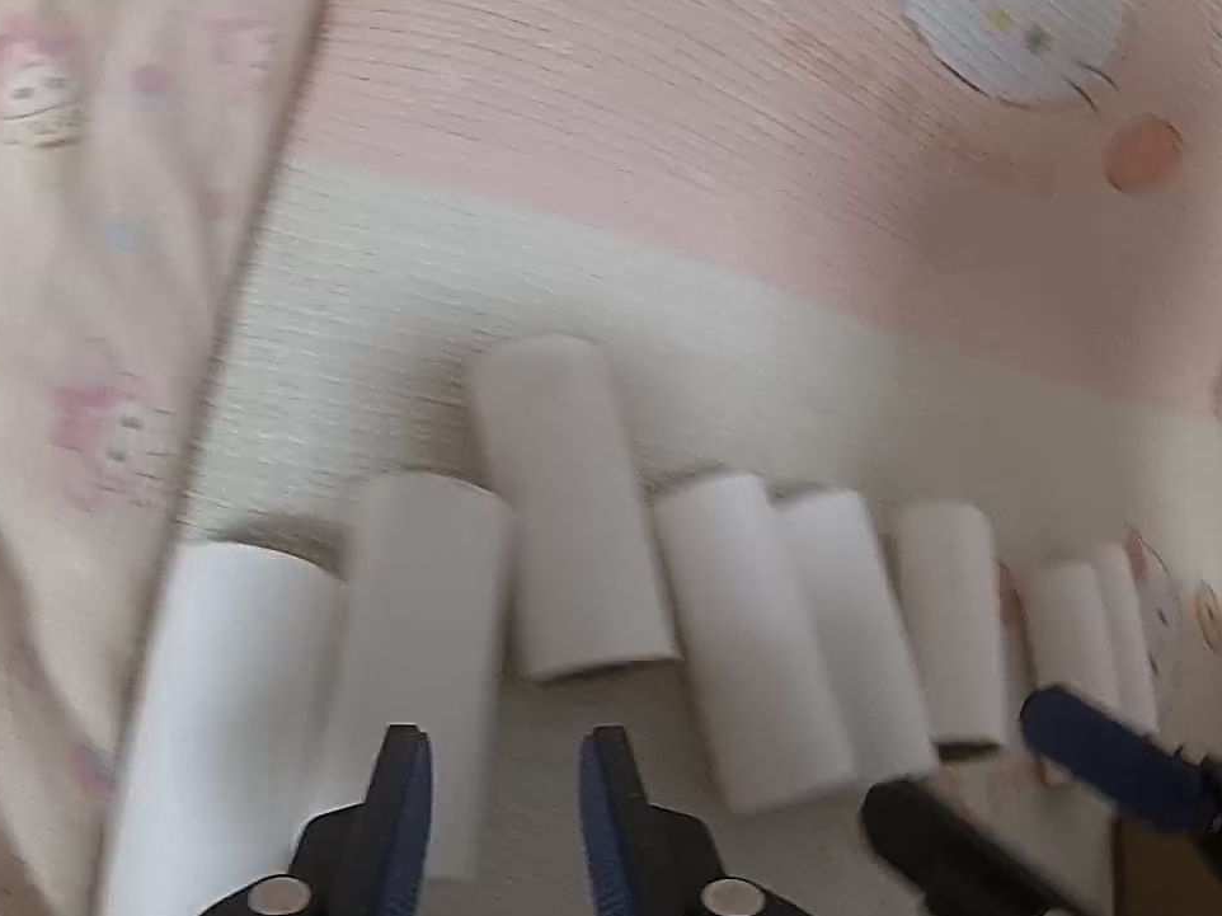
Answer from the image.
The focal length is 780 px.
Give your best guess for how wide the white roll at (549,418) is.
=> about 1.4 inches
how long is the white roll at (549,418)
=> about 3.9 inches
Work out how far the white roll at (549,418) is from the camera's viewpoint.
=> about 8.8 inches
